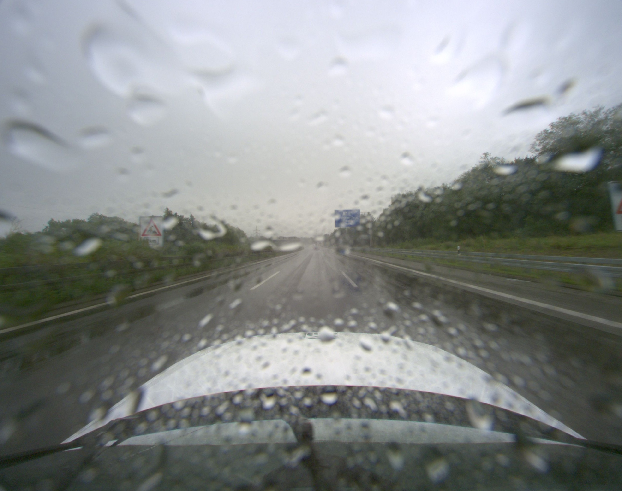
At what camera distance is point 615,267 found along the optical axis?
954cm

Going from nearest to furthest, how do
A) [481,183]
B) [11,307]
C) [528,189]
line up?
[11,307]
[528,189]
[481,183]

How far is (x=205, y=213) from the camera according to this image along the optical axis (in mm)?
13206

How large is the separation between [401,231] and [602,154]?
48.6 metres

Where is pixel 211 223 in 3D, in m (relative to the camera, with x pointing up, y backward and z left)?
(1.18, -13.39, 5.99)

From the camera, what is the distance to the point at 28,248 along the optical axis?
661 centimetres

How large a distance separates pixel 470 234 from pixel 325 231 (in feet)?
85.9

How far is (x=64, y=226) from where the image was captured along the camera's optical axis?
79.1 m

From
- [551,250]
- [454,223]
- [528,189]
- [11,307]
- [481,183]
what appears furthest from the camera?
[454,223]

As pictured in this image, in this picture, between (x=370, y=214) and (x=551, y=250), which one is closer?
(x=551, y=250)

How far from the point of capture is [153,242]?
40.2 feet

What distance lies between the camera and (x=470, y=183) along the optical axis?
34.1m

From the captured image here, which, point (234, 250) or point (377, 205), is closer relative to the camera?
point (234, 250)

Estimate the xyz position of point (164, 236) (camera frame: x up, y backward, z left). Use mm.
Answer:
(404, -12384, 7999)

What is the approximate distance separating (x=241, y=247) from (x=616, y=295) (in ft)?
78.8

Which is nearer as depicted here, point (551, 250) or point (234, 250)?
point (551, 250)

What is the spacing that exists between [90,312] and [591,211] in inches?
669

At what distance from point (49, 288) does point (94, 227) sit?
6111 mm

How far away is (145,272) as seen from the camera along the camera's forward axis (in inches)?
394

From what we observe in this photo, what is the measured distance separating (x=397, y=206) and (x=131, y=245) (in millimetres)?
55273

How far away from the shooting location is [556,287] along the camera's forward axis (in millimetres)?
7653

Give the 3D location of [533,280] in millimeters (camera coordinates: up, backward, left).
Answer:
(-1348, -8696, -8135)

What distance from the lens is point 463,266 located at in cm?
1346
